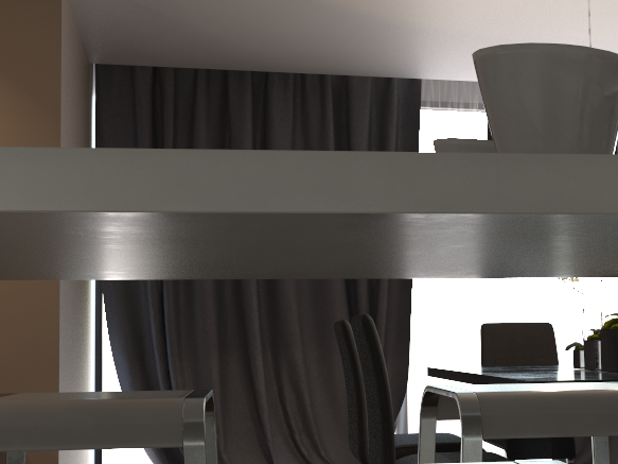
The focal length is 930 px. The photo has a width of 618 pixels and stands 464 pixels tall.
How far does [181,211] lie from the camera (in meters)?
0.60

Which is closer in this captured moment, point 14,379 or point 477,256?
point 477,256

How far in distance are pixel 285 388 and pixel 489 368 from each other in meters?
2.15

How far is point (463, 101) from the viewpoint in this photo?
629cm

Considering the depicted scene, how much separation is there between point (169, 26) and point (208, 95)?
994 mm

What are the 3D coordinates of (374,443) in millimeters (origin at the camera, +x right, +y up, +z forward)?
(209, -673, 2938)

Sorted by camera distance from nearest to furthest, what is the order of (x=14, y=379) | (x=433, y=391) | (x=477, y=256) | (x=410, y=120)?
(x=477, y=256), (x=433, y=391), (x=14, y=379), (x=410, y=120)

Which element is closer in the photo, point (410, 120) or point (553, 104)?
point (553, 104)

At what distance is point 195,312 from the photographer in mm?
5619

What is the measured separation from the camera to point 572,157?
24.5 inches

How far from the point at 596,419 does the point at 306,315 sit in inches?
180

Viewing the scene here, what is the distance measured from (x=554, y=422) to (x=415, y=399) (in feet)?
15.7

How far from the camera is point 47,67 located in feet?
13.7

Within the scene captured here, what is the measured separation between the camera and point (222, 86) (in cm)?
592

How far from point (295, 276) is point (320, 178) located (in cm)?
58

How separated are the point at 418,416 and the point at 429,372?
1.96m

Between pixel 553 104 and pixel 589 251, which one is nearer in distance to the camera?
pixel 553 104

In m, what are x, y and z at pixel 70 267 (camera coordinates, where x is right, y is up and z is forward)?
(-0.25, -0.04, 1.01)

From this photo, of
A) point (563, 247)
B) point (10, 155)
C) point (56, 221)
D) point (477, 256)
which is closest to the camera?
point (10, 155)

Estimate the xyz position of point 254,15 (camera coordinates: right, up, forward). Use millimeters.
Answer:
(-262, 1070, 4725)

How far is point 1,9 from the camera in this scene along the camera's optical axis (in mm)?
4186

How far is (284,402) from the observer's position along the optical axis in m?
5.70

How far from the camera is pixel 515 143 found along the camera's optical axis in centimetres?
77
